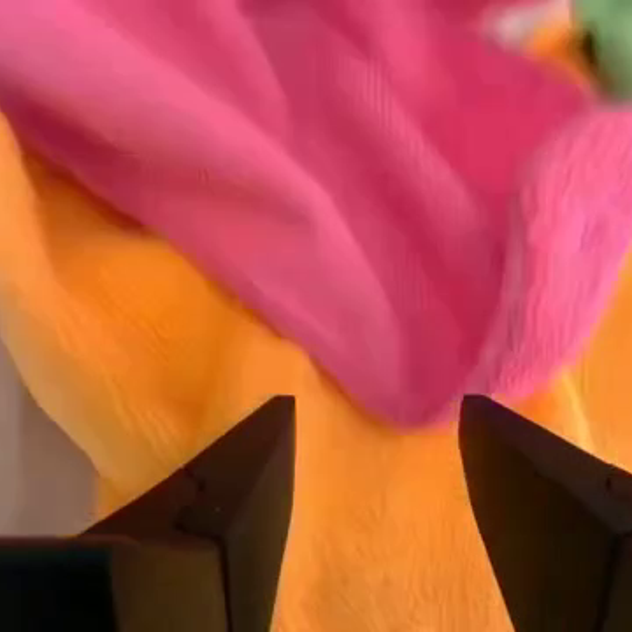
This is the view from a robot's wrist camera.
I need to point straight at the orange towel at pixel (355,511). How much left/right, how much up/down in meters? Format: JSON Positive means left and up.
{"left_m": 0.005, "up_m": -0.028}
Along the approach direction, how far must the gripper still advance to reach the orange towel at pixel (355,511) in meters? Format: JSON
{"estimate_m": 0.007}
